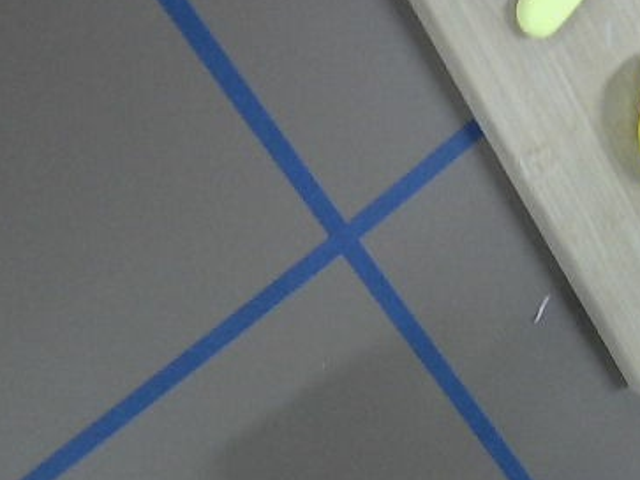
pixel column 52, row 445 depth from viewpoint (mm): 368
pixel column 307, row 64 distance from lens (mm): 360
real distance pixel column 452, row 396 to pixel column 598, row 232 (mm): 108
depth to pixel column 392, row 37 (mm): 366
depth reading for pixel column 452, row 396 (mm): 410
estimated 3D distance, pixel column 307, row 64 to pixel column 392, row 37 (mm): 41
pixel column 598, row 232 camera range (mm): 393
